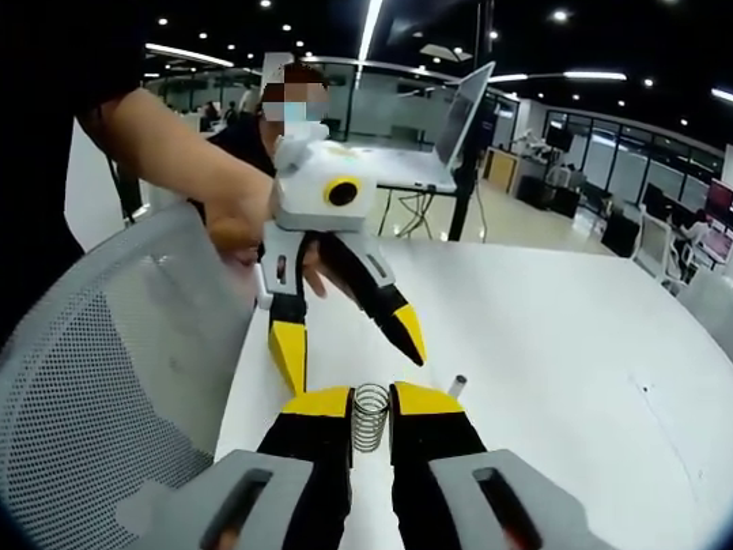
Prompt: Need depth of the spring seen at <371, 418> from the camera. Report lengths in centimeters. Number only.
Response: 11.3

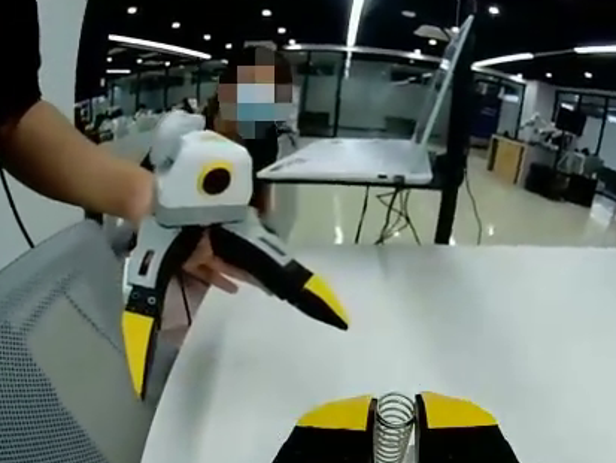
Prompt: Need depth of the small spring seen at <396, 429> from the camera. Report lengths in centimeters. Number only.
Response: 9.9

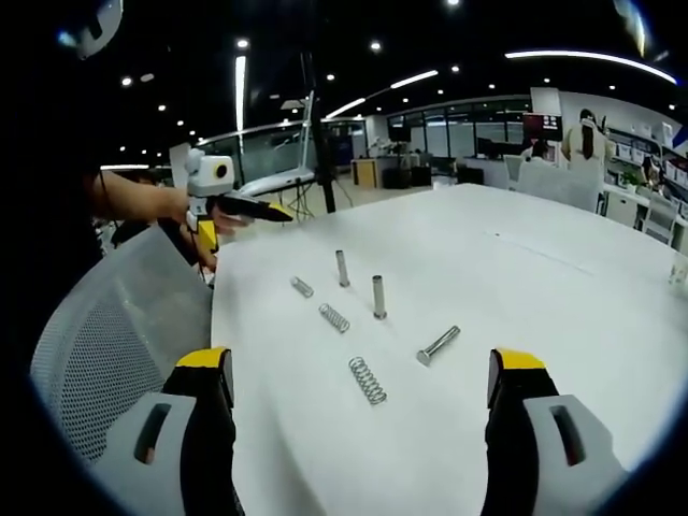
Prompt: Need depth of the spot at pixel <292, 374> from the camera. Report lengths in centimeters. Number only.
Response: 20.6

